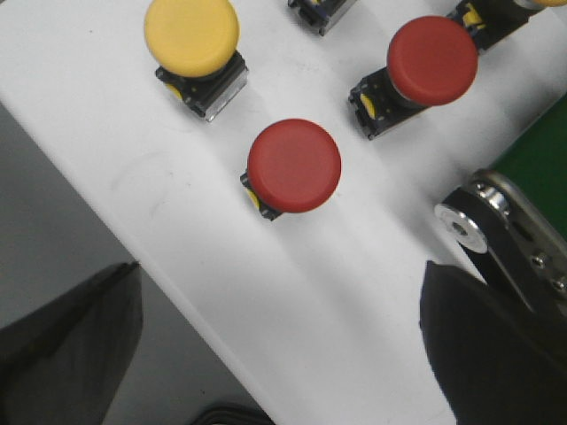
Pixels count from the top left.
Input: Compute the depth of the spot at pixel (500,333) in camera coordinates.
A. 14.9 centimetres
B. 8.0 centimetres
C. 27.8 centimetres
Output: B
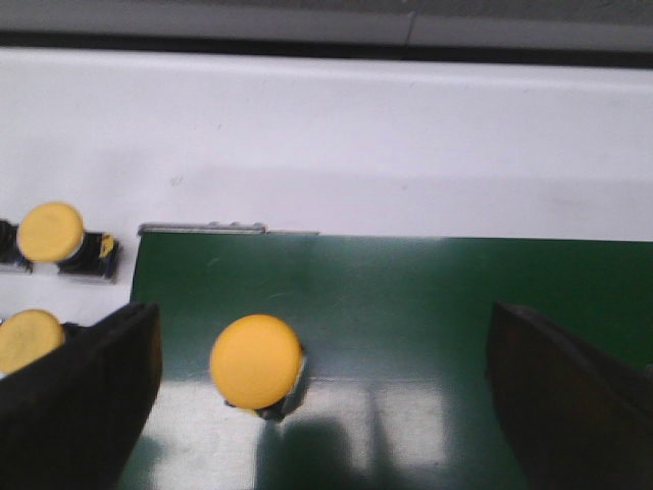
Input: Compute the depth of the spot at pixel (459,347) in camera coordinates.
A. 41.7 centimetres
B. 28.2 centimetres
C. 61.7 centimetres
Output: B
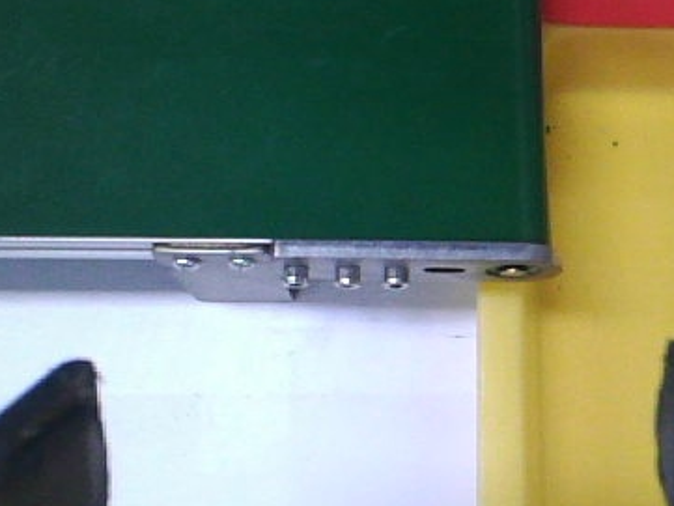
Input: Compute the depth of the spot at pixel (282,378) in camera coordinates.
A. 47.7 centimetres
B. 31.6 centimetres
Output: B
